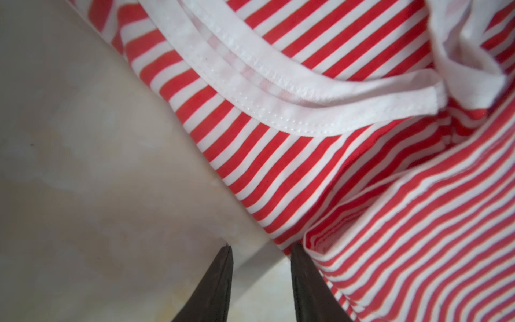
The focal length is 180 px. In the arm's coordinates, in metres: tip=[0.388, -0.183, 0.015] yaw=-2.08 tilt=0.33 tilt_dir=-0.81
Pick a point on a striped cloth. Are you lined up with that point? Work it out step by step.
Striped cloth: pixel (392, 196)
Going straight down, the gripper lands at: (258, 254)
Error right in the picture ≈ 0.057 m
Error up in the picture ≈ 0.035 m
Picture right, in the arm's axes = (cos(yaw), sin(yaw)) = (cos(-2.08), sin(-2.08)) = (-0.487, -0.873)
Picture up, in the arm's axes = (-sin(yaw), cos(yaw)) = (0.873, -0.487)
Move = error right * picture right + error up * picture up = 0.057 * (-0.487, -0.873) + 0.035 * (0.873, -0.487) = (0.003, -0.067) m
New position = tip + move = (0.388, -0.183) + (0.003, -0.067) = (0.391, -0.250) m
Distance to move = sqrt(0.003^2 + (-0.067)^2) = 0.067 m
Lined up (within 0.02 m)? 0.067 >= 0.02, so no
